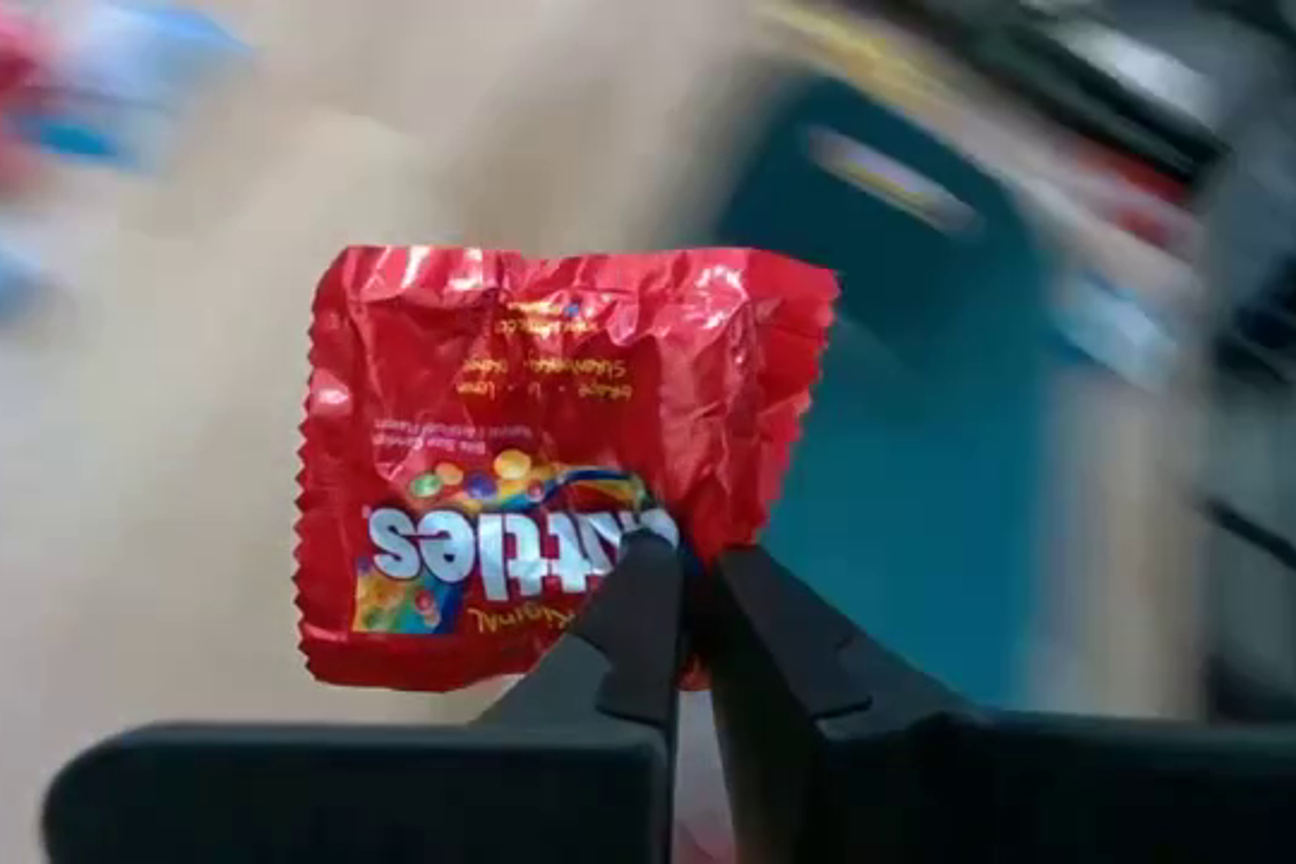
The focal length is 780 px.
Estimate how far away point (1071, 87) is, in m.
0.601
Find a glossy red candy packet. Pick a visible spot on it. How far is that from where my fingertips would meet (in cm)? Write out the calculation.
Where the fingertips would meet: pixel (693, 575), depth ≈ 11.0 cm
Glossy red candy packet: pixel (546, 481), depth ≈ 10.5 cm
Ahead = object depth - fingertip depth = 10.5 - 11.0 = -0.5 cm
Right of the fingertips ≈ -2.0 cm
Down from the fingertips ≈ -1.3 cm
Straight-line distance = sqrt(ahead^2 + right^2 + down^2) = sqrt((-0.5)^2 + (-2.0)^2 + (-1.3)^2) = 2.4 cm
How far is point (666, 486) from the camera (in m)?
0.103
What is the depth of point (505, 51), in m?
0.442
